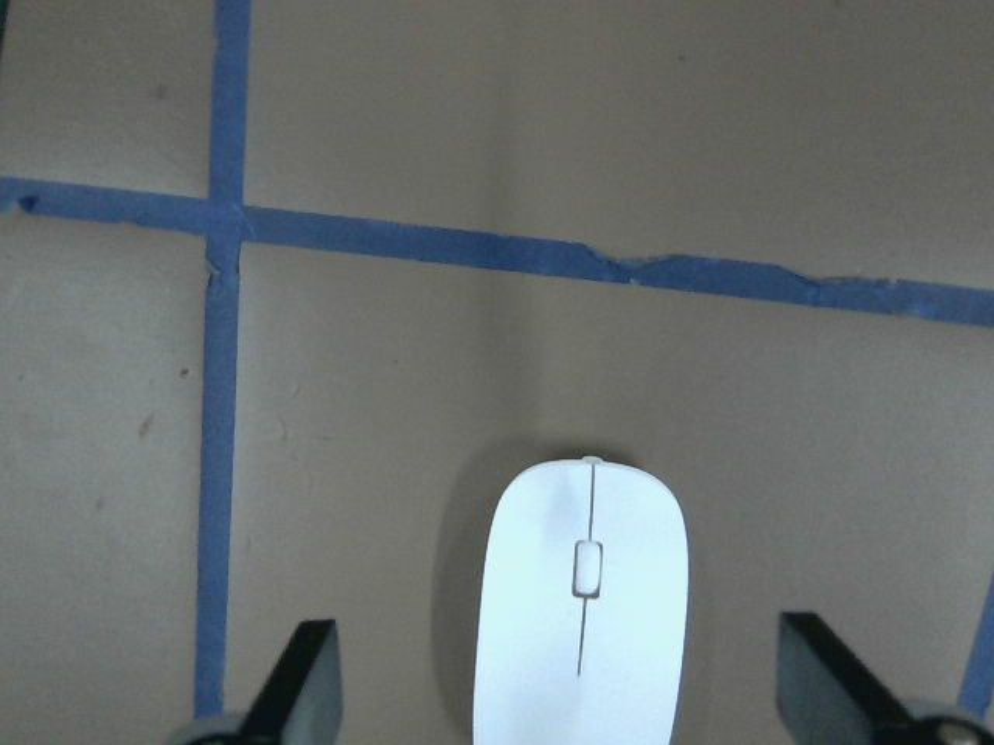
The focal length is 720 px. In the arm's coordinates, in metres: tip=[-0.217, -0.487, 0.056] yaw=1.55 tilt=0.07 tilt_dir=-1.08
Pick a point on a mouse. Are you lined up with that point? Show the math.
Mouse: at (584, 565)
Going straight down, the gripper lands at: (551, 562)
Offset right in the image ≈ 0.009 m
Offset up in the image ≈ -0.001 m
Image right, in the arm's axes = (cos(yaw), sin(yaw)) = (cos(1.55), sin(1.55)) = (0.021, 1.000)
Image up, in the arm's axes = (-sin(yaw), cos(yaw)) = (-1.000, 0.021)
Move = offset right * image right + offset up * image up = 0.009 * (0.021, 1.000) + (-0.001) * (-1.000, 0.021) = (0.001, 0.009) m
Goal = tip + move = (-0.217, -0.487) + (0.001, 0.009) = (-0.216, -0.478) m
Length of the move = sqrt(0.001^2 + 0.009^2) = 0.009 m
Lined up (within 0.02 m)? 0.009 < 0.02, so yes
